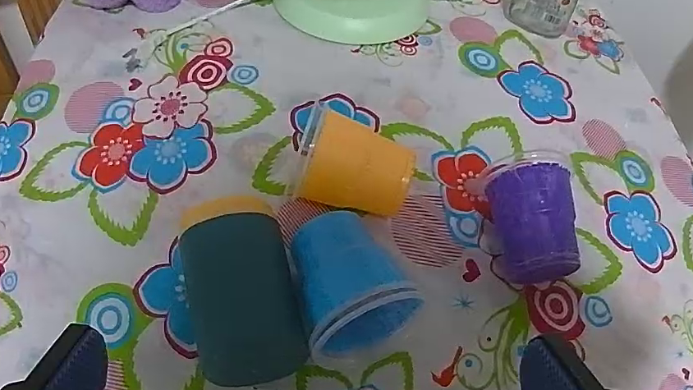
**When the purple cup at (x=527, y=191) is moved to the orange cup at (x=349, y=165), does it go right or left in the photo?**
left

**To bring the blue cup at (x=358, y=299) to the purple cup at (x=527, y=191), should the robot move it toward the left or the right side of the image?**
right

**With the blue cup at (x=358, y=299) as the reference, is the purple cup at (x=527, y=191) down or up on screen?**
up

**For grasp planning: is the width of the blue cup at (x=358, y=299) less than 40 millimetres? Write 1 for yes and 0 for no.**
0

